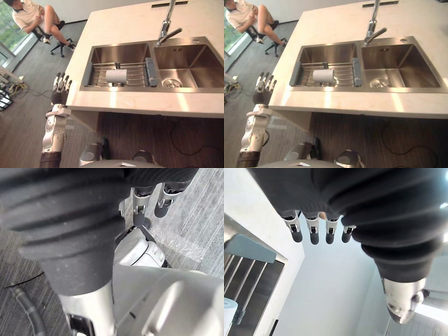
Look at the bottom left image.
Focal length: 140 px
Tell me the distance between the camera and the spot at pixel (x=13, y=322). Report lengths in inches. The estimated depth of the spot at pixel (x=13, y=322) from the camera is 25.7in.
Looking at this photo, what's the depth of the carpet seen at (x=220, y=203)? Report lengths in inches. The photo places the carpet seen at (x=220, y=203) at a depth of 22.1in.
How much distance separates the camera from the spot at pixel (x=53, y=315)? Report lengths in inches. The estimated depth of the spot at pixel (x=53, y=315) from the camera is 25.5in.
